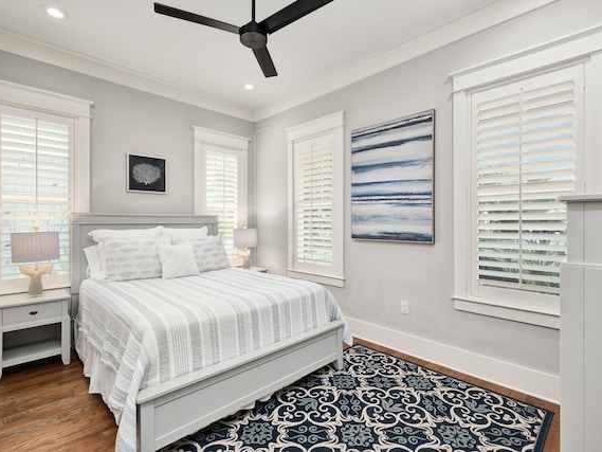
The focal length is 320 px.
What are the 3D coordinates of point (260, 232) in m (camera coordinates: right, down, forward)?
(-0.59, 0.09, 4.75)

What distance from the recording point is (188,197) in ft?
13.5

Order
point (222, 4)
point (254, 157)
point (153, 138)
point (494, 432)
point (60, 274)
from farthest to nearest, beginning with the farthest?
point (254, 157)
point (153, 138)
point (60, 274)
point (222, 4)
point (494, 432)

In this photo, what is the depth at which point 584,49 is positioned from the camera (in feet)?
6.91

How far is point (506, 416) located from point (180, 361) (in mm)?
2067

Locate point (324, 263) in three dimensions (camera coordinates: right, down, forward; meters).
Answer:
(0.28, 0.44, 3.88)

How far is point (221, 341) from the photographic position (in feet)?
6.49

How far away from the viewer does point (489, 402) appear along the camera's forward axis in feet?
7.36

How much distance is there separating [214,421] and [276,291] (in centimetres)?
92

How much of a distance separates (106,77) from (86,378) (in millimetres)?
2937

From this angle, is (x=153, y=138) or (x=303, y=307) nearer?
(x=303, y=307)

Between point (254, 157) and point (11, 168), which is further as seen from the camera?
point (254, 157)

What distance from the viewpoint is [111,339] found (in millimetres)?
2062

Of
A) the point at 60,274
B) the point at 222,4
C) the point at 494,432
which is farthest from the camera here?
the point at 60,274

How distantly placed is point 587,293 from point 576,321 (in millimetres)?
83

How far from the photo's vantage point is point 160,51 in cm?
316

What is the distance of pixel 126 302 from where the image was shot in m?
2.17

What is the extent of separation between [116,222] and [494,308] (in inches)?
142

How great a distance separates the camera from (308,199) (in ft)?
13.3

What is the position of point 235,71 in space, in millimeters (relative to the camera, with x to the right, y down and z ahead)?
(-729, -1712, 3586)

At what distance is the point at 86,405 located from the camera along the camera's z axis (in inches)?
86.1

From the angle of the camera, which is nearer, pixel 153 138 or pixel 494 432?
pixel 494 432

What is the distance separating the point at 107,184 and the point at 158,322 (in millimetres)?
2328
